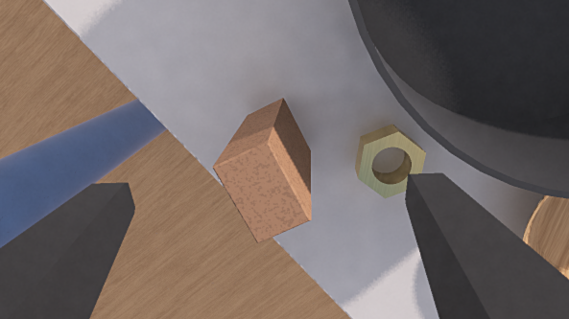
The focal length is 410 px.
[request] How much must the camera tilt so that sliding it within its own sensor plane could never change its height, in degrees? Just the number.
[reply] 19
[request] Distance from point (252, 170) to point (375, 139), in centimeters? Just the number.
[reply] 10.6
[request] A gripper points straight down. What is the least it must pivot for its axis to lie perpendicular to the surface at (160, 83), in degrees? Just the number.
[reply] 0
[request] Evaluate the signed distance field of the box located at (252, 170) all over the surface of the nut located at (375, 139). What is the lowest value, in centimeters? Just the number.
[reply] 3.1
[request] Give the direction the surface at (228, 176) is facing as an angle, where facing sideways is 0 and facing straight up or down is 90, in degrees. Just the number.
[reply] 90
